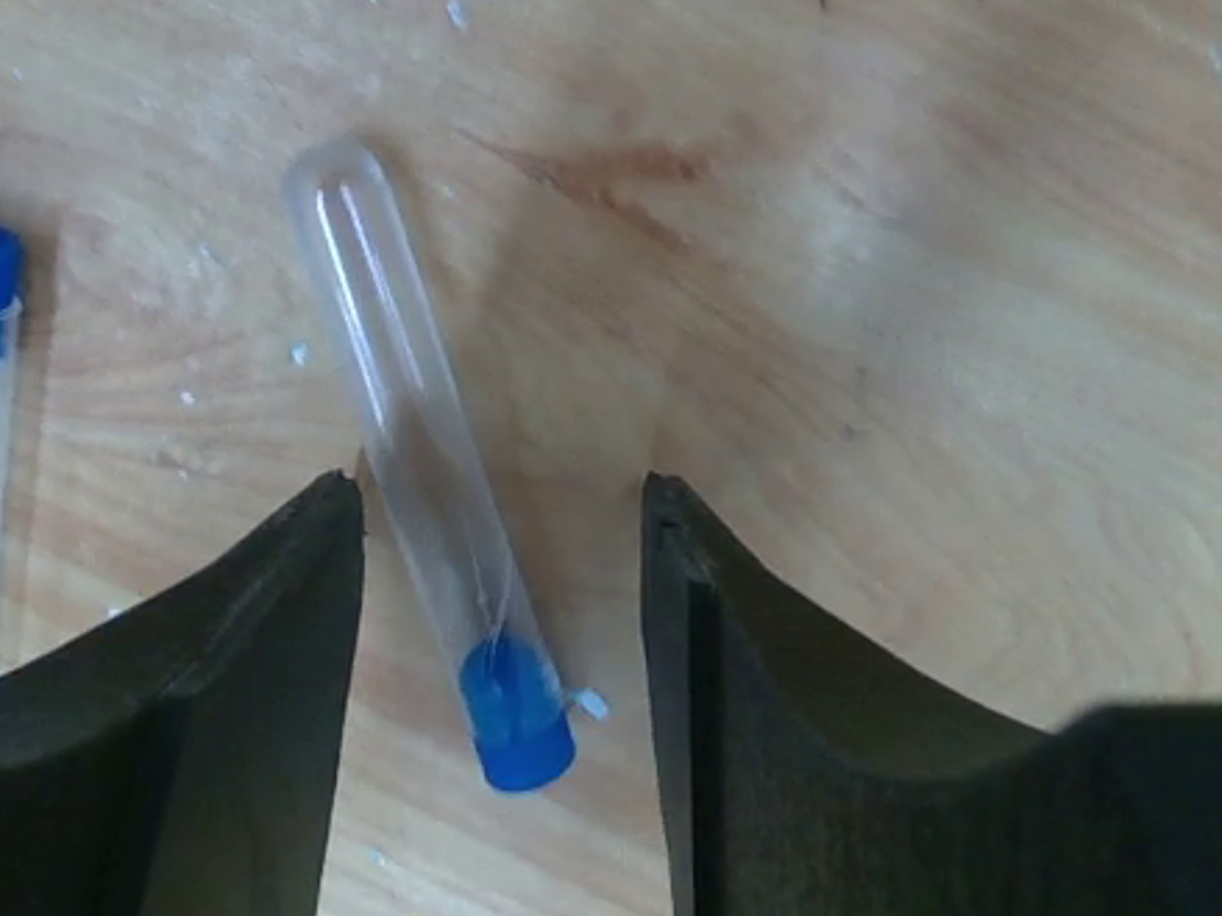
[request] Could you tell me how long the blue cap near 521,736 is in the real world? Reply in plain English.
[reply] The length of the blue cap near 521,736 is about 0.022 metres.
